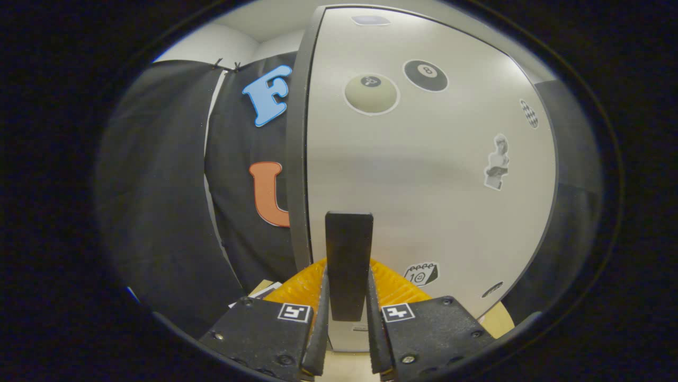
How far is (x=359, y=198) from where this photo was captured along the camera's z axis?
0.158 metres

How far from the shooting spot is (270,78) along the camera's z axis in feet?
2.033

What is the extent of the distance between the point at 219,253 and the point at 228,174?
51.6 cm

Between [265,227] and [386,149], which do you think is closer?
[386,149]

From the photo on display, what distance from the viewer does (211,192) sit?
74.8 centimetres

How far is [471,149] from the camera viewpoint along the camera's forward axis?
13.9 cm

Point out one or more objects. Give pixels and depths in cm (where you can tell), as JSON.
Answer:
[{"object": "cream billiard ball", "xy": [371, 94], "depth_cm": 13.8}, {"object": "little calendar sticker", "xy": [421, 274]}, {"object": "dark upright handle", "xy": [348, 262]}, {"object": "shoe cabinet door", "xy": [429, 175], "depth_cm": 15.0}, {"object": "black eight ball", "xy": [425, 75]}]

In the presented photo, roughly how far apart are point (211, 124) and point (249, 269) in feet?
3.170

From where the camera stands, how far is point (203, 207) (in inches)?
27.19

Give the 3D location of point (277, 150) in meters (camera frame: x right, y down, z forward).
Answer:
(-0.284, -0.229, 0.678)

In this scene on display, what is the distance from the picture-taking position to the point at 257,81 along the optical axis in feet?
2.071

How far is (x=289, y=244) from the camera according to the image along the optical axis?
0.733 meters

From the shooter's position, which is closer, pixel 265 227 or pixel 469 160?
pixel 469 160

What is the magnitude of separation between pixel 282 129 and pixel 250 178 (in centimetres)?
28.7

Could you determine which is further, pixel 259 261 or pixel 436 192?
pixel 259 261

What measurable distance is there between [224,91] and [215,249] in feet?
3.520

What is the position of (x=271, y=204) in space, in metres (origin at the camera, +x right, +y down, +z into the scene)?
(-0.318, 0.033, 0.715)

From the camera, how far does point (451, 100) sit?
0.129 metres
